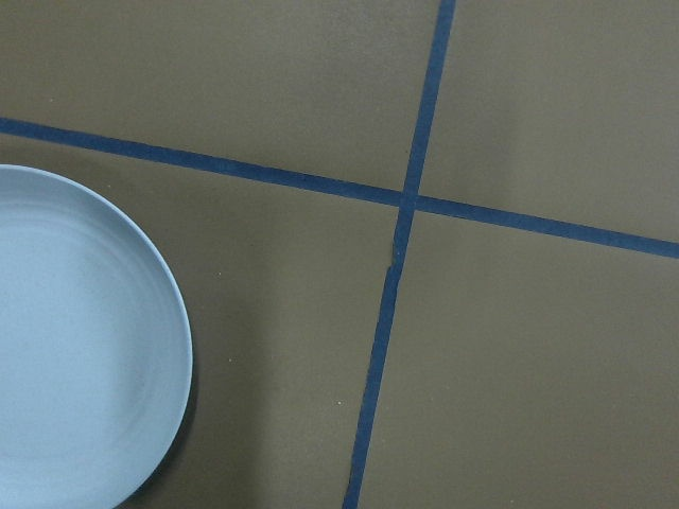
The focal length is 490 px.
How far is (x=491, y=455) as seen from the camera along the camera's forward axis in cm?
33.5

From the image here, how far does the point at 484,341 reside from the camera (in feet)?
1.085

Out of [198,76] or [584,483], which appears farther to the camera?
[584,483]

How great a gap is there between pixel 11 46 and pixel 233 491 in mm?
325

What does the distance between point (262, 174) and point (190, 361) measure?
0.126 meters

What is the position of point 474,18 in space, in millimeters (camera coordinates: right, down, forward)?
(88, -153, 321)

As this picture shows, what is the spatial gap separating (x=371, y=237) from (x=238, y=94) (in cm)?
12.7

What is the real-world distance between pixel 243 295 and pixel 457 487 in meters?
0.196

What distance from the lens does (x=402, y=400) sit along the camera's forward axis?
1.086ft

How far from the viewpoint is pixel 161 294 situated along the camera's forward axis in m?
0.304

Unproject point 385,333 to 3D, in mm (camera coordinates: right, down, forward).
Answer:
(30, 54, 329)

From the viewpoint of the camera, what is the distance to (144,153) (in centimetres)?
31.8

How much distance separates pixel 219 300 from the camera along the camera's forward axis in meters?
0.324

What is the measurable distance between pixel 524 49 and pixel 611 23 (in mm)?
61

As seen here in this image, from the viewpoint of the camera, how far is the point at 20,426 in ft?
1.043

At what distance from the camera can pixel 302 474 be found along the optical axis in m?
0.331

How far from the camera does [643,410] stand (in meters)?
0.337

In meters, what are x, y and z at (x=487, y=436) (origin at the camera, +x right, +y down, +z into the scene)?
(0.100, 0.125, 0.334)

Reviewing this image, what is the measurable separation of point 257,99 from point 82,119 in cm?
11.3
